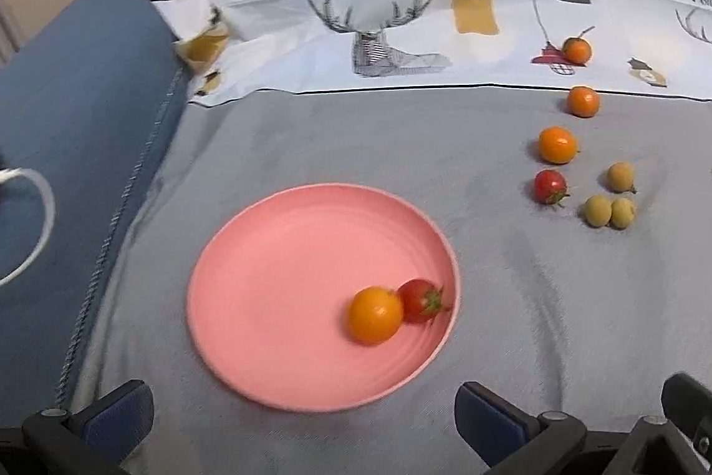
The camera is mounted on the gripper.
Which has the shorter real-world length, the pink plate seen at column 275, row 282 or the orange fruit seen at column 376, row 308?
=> The orange fruit
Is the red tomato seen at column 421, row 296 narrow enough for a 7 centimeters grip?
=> Yep
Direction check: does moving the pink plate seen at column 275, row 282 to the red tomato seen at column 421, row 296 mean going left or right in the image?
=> Right
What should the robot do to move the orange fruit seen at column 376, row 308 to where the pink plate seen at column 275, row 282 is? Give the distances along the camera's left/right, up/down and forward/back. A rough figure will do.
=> 7 centimeters left, 2 centimeters up and 6 centimeters forward
